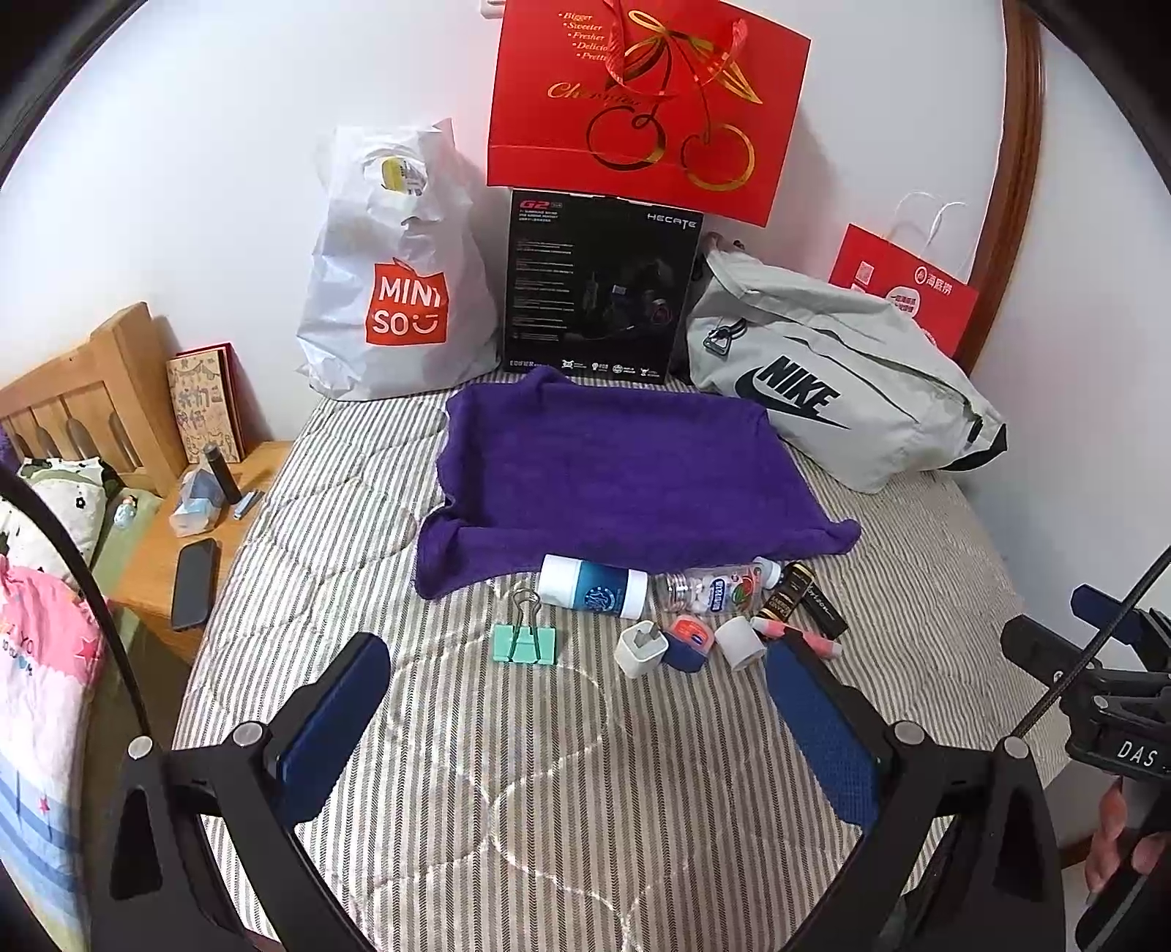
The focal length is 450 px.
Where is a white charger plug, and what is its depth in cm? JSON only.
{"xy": [639, 647], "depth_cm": 28.2}
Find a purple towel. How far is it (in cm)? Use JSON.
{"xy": [621, 476], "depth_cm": 42.8}
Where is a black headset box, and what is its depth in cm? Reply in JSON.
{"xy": [601, 285], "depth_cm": 46.6}
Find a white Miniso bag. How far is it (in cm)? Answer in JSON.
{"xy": [397, 278], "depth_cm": 37.2}
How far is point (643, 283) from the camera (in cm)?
46.4
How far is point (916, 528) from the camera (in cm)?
43.3
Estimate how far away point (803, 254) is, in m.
0.510
